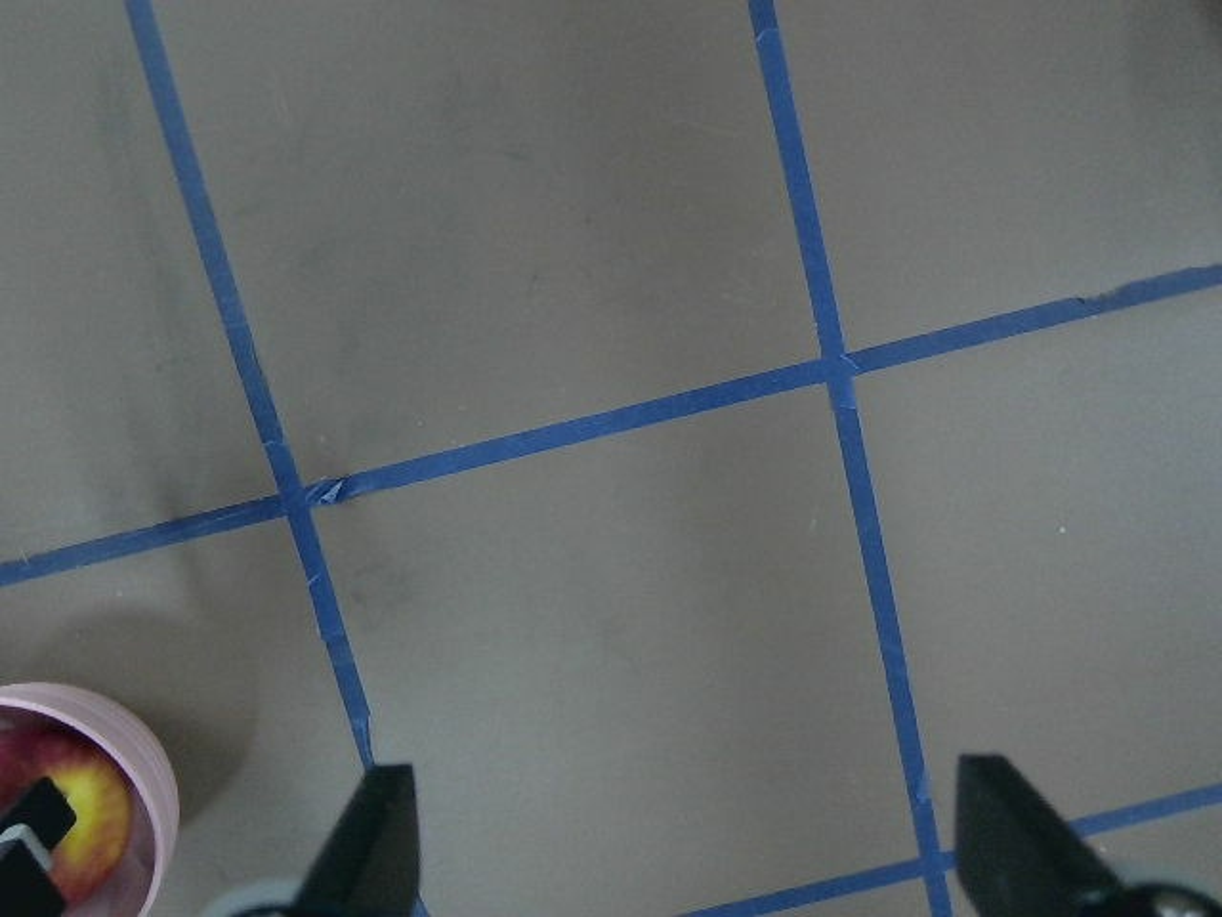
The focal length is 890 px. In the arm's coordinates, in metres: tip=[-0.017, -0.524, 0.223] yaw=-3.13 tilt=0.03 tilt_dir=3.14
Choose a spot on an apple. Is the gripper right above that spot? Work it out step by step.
Apple: at (58, 753)
Spot straight below the gripper: (634, 544)
Gap right in the image ≈ -0.228 m
Gap up in the image ≈ -0.069 m
Image right, in the arm's axes = (cos(yaw), sin(yaw)) = (cos(-3.13), sin(-3.13)) = (-1.000, -0.012)
Image up, in the arm's axes = (-sin(yaw), cos(yaw)) = (0.012, -1.000)
Move = gap right × image right + gap up × image up = -0.228 × (-1.000, -0.012) + (-0.069) × (0.012, -1.000) = (0.227, 0.072) m
Target = tip + move = (-0.017, -0.524) + (0.227, 0.072) = (0.210, -0.452) m
Distance to move = √(0.227² + 0.072²) = 0.238 m
Lined up (within 0.02 m)? 0.238 ≥ 0.02, so no
